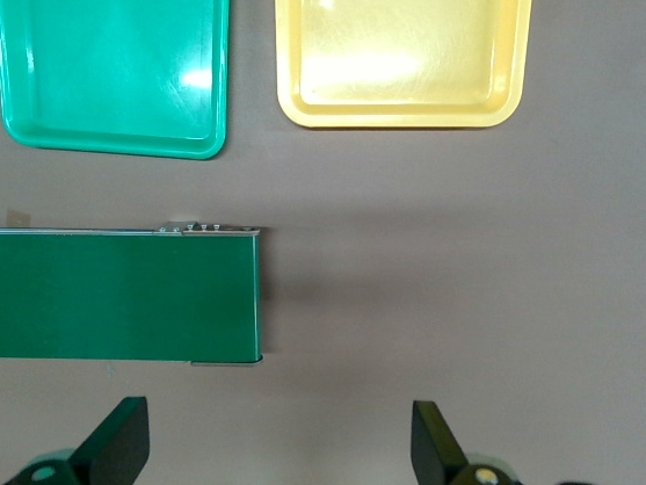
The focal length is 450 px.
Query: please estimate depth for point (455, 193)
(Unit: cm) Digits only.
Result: 54.1
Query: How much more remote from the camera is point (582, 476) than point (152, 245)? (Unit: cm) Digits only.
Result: 15.1
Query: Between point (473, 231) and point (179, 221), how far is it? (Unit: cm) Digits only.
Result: 36.1
